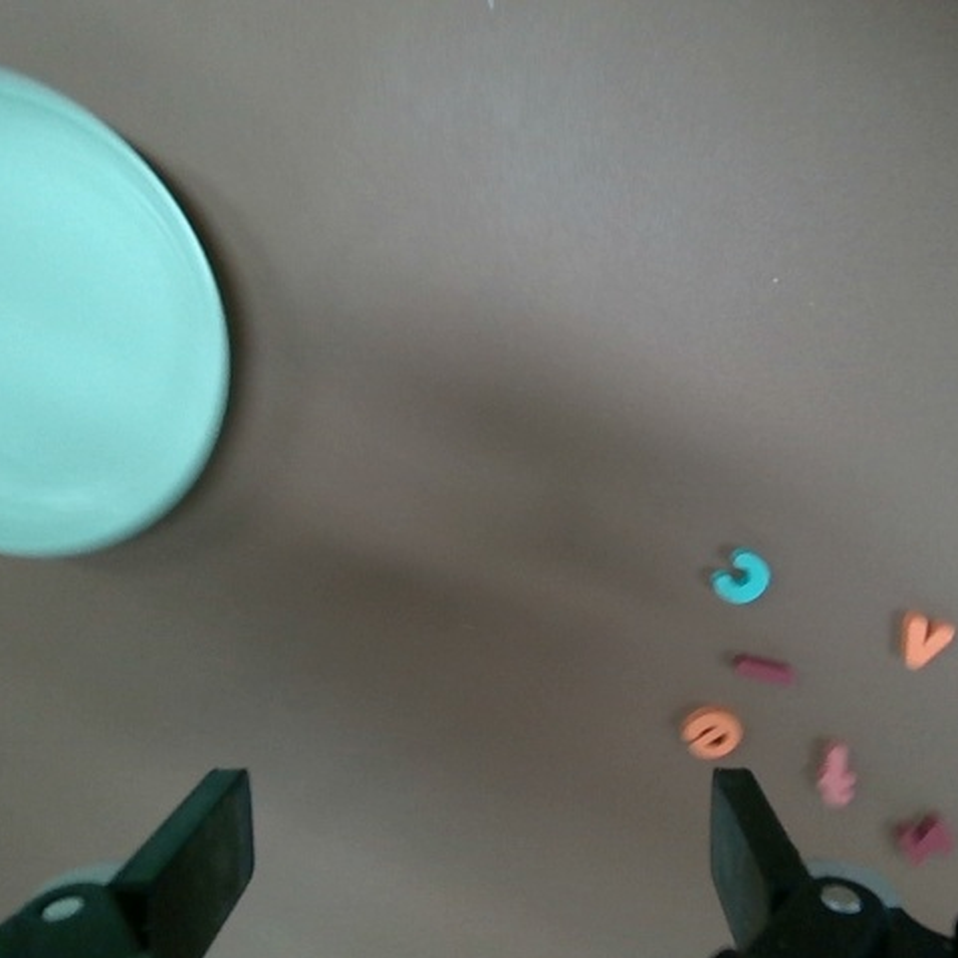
the green plate at column 55, row 330 up/down from approach axis (gripper frame): 11.7 cm up
the green plate at column 55, row 330 forward distance from tips along the gripper's axis: 19.0 cm
the green plate at column 55, row 330 side relative to gripper (left/right): left
